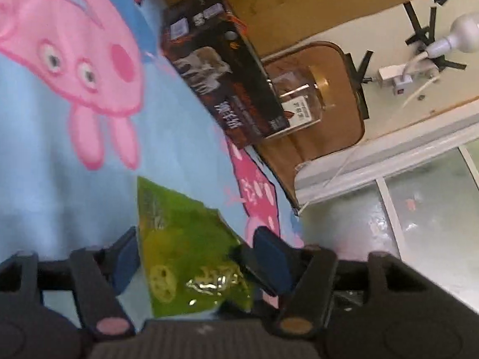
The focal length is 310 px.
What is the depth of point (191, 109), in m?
0.330
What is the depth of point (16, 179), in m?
0.114
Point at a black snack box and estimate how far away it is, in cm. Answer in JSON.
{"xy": [209, 49], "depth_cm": 31.5}
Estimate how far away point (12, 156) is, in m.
0.115
